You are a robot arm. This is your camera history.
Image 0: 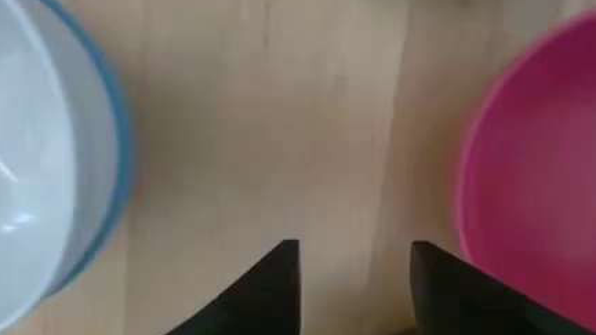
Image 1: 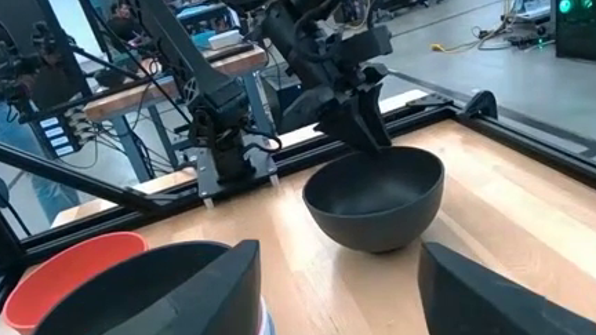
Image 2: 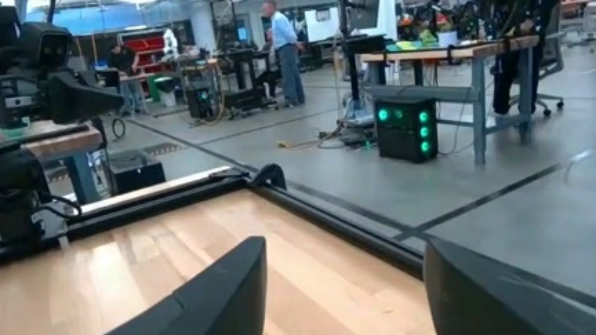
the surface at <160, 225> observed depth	71.1 cm.
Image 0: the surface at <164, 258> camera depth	25.7 cm.
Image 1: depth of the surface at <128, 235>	51.7 cm.
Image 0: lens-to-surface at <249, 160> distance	25.1 cm.
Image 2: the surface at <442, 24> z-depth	392.2 cm.
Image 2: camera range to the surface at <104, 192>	261.6 cm.
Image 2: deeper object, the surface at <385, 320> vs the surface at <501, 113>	The surface at <501, 113>.
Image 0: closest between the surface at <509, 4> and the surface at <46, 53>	The surface at <46, 53>.
